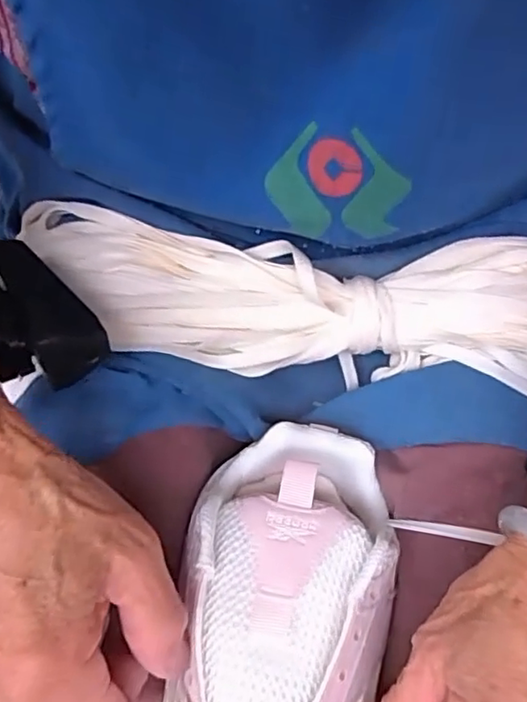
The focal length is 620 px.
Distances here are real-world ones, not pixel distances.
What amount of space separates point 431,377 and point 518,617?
5.91 inches

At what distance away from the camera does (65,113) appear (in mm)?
284

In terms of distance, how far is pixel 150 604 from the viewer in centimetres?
22.1

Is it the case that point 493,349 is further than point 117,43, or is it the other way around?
point 493,349

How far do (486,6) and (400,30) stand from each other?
29 millimetres

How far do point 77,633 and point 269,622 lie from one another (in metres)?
0.077

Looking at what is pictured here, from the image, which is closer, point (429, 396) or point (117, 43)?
point (117, 43)

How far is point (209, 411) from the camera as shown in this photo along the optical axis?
0.334 meters

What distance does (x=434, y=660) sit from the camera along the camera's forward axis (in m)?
0.200

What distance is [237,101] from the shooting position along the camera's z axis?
262mm

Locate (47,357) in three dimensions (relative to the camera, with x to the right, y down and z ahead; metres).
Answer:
(-0.089, 0.004, 0.270)

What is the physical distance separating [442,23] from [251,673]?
0.245m

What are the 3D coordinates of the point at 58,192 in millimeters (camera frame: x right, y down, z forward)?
(-109, -84, 354)

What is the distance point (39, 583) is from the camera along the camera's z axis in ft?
0.661

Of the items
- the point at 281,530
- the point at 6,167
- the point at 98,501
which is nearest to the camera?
the point at 98,501

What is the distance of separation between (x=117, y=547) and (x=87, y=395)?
0.365 feet

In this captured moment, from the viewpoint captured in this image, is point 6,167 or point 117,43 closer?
point 117,43

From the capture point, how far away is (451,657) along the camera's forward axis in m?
0.191

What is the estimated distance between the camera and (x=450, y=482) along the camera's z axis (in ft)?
0.950

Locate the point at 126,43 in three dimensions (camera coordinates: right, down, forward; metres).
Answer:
(-0.049, -0.112, 0.243)

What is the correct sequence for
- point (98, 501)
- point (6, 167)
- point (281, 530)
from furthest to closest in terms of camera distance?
point (6, 167)
point (281, 530)
point (98, 501)

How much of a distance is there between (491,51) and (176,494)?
0.228 meters

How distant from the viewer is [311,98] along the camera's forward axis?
252 mm
